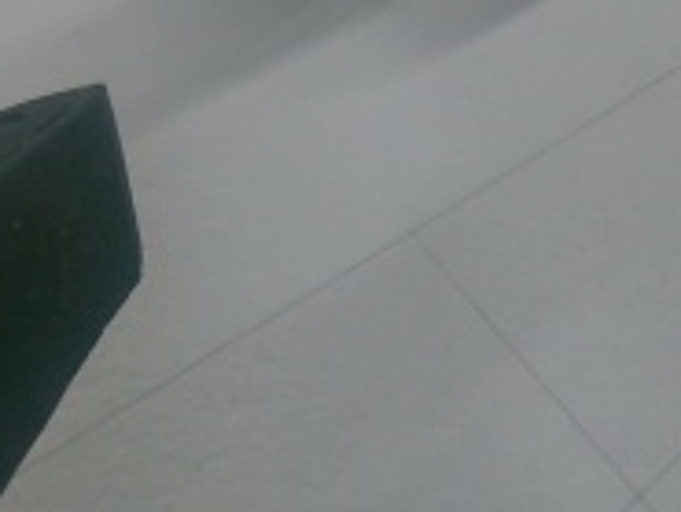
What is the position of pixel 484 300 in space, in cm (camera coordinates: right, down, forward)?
(4.0, 1.2, 22.1)

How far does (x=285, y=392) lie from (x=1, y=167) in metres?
0.141

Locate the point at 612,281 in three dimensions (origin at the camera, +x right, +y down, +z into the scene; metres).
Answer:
(0.079, 0.008, 0.224)

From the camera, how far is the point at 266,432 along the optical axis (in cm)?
20.1

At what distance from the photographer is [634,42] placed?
27.3 cm

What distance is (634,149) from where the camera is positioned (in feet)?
0.818

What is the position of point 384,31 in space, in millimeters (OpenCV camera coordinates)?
(15, -77, 270)

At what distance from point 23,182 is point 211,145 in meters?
0.171

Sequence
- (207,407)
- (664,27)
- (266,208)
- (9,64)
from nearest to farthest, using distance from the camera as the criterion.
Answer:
(207,407)
(266,208)
(9,64)
(664,27)

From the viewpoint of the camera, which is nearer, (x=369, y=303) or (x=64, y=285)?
(x=64, y=285)

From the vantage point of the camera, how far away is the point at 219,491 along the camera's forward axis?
0.194 meters

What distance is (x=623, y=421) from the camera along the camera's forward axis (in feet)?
0.670

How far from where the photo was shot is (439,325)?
0.711ft

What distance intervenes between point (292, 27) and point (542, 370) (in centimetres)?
14.0

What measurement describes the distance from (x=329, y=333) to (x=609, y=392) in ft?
0.249

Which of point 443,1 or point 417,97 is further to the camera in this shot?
point 443,1

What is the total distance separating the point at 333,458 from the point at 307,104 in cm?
10.9

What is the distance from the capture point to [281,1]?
0.273 m

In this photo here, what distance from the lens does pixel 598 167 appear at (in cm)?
24.5

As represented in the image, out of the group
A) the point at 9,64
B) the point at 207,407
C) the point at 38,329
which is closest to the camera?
the point at 38,329

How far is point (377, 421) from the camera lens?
20.3cm

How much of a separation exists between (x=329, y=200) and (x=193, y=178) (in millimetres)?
39
